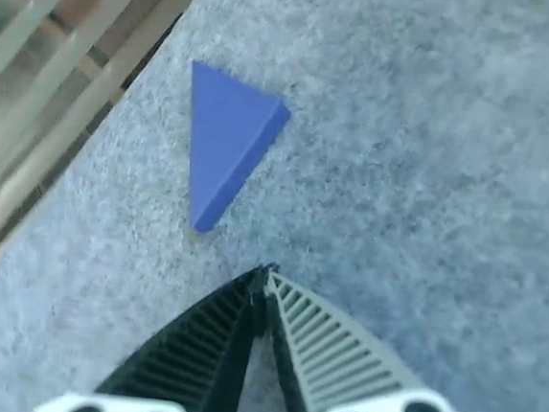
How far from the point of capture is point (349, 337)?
94mm

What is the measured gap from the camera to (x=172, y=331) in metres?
0.10

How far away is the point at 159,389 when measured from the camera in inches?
3.36

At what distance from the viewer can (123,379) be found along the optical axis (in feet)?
0.29

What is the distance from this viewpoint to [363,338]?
9.3 centimetres

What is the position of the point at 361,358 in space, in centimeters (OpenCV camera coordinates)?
(1.8, 3.2, 8.9)

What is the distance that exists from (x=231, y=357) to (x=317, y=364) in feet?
0.07

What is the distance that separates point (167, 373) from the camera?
8.9cm

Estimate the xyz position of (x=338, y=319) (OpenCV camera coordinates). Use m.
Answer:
(0.015, 0.026, 0.099)

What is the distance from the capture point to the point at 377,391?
8.2cm

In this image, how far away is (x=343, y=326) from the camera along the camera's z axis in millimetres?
97

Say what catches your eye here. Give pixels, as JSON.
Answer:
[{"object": "blue triangle", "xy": [224, 140]}]
